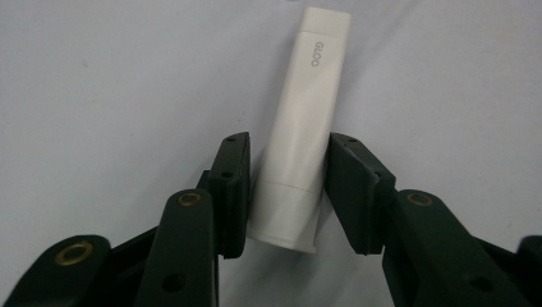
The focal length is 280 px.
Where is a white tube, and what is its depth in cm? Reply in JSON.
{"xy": [301, 128], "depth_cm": 8.8}
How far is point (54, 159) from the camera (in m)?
0.12
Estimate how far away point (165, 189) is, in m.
0.11
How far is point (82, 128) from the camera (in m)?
0.12
